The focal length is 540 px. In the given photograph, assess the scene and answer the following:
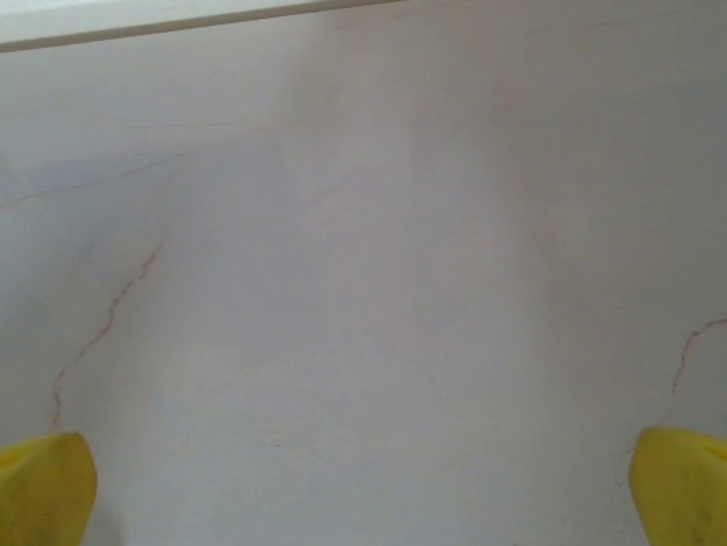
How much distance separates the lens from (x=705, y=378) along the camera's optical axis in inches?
6.91

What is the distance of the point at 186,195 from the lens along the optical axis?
25.6cm

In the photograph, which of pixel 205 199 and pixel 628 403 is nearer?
pixel 628 403

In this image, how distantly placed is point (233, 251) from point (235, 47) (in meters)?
0.19

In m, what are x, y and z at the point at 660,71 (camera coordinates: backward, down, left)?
(-0.294, -0.111, -0.165)

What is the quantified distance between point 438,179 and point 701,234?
0.11 m

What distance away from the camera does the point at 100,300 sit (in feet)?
0.71

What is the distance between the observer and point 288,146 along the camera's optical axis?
276mm

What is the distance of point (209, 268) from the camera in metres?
0.22

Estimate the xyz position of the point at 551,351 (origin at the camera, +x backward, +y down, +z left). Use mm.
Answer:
(-186, 27, -65)

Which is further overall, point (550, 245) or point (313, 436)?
point (550, 245)

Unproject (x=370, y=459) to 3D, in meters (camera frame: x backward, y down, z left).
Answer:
(-0.167, 0.057, -0.002)

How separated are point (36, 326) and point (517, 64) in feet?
0.92

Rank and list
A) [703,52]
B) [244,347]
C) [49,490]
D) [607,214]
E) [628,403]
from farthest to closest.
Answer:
[703,52], [607,214], [244,347], [628,403], [49,490]

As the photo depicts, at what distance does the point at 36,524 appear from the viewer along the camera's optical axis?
0.08 m

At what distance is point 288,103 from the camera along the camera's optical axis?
304 mm

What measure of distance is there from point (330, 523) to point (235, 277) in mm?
104

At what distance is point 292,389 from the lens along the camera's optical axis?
0.604ft

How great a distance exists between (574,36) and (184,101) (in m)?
0.24

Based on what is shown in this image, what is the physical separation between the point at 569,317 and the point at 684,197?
0.09 metres

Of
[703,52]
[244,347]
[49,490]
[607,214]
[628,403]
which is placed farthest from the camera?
[703,52]

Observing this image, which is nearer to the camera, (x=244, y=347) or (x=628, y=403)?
(x=628, y=403)

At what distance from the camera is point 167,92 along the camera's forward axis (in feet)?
1.06
